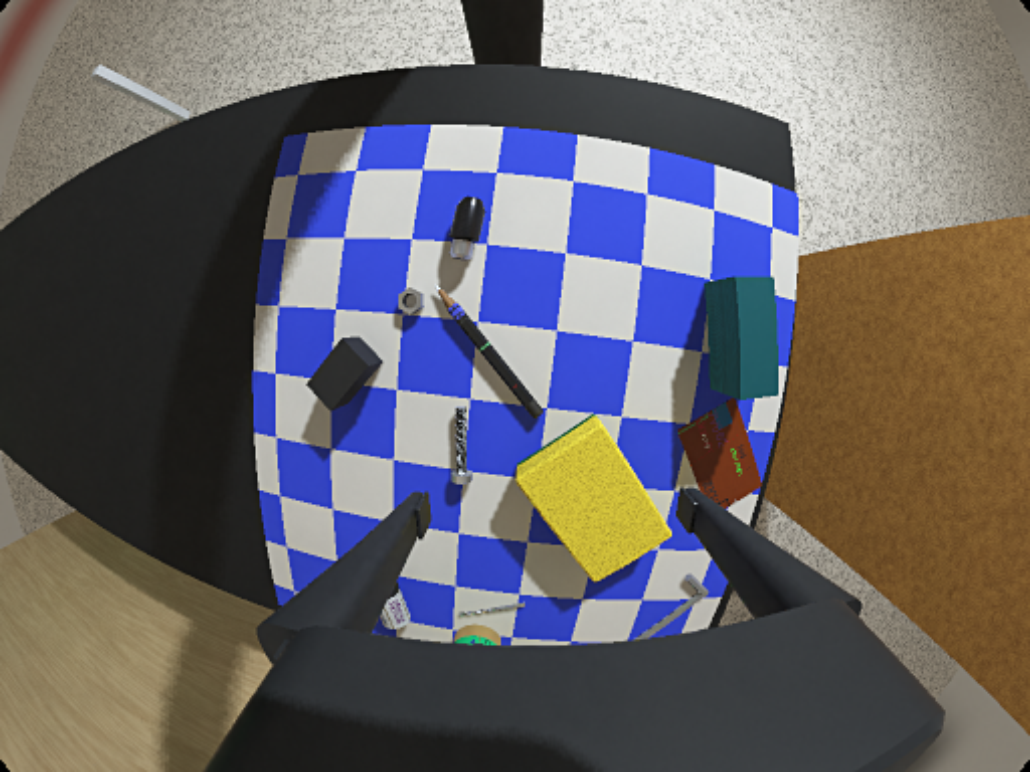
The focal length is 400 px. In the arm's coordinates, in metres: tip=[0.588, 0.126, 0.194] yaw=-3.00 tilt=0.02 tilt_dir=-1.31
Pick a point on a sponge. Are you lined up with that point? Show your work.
Sponge: pixel (592, 499)
Spot straight below the gripper: (541, 413)
Offset right in the picture ≈ 0.033 m
Offset up in the picture ≈ -0.052 m
Picture right, in the arm's axes = (cos(yaw), sin(yaw)) = (cos(-3.00), sin(-3.00)) = (-0.990, -0.141)
Picture up, in the arm's axes = (-sin(yaw), cos(yaw)) = (0.141, -0.990)
Move = offset right × picture right + offset up × picture up = 0.033 × (-0.990, -0.141) + (-0.052) × (0.141, -0.990) = (-0.040, 0.047) m
New position = tip + move = (0.588, 0.126) + (-0.040, 0.047) = (0.548, 0.173) m
Distance to move = √((-0.040)² + 0.047²) = 0.062 m
Lined up (within 0.02 m)? 0.062 ≥ 0.02, so no
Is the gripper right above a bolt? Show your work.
Bolt: pixel (461, 449)
Spot straight below the gripper: (541, 413)
Offset right in the picture ≈ -0.056 m
Offset up in the picture ≈ -0.023 m
Picture right, in the arm's axes = (cos(yaw), sin(yaw)) = (cos(-3.00), sin(-3.00)) = (-0.990, -0.141)
Picture up, in the arm's axes = (-sin(yaw), cos(yaw)) = (0.141, -0.990)
Move = offset right × picture right + offset up × picture up = -0.056 × (-0.990, -0.141) + (-0.023) × (0.141, -0.990) = (0.052, 0.031) m
New position = tip + move = (0.588, 0.126) + (0.052, 0.031) = (0.640, 0.157) m
Distance to move = √(0.052² + 0.031²) = 0.061 m
Lined up (within 0.02 m)? 0.061 ≥ 0.02, so no
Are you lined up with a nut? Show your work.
Nut: pixel (403, 300)
Spot straight below the gripper: (541, 413)
Offset right in the picture ≈ -0.096 m
Offset up in the picture ≈ 0.080 m
Picture right, in the arm's axes = (cos(yaw), sin(yaw)) = (cos(-3.00), sin(-3.00)) = (-0.990, -0.141)
Picture up, in the arm's axes = (-sin(yaw), cos(yaw)) = (0.141, -0.990)
Move = offset right × picture right + offset up × picture up = -0.096 × (-0.990, -0.141) + 0.080 × (0.141, -0.990) = (0.106, -0.066) m
New position = tip + move = (0.588, 0.126) + (0.106, -0.066) = (0.694, 0.060) m
Distance to move = √(0.106² + (-0.066)²) = 0.125 m
Lined up (within 0.02 m)? 0.125 ≥ 0.02, so no
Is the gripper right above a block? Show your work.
Block: pixel (345, 372)
Spot straight below the gripper: (541, 413)
Offset right in the picture ≈ -0.131 m
Offset up in the picture ≈ 0.034 m
Picture right, in the arm's axes = (cos(yaw), sin(yaw)) = (cos(-3.00), sin(-3.00)) = (-0.990, -0.141)
Picture up, in the arm's axes = (-sin(yaw), cos(yaw)) = (0.141, -0.990)
Move = offset right × picture right + offset up × picture up = -0.131 × (-0.990, -0.141) + 0.034 × (0.141, -0.990) = (0.134, -0.015) m
New position = tip + move = (0.588, 0.126) + (0.134, -0.015) = (0.722, 0.111) m
Distance to move = √(0.134² + (-0.015)²) = 0.135 m
Lined up (within 0.02 m)? 0.135 ≥ 0.02, so no
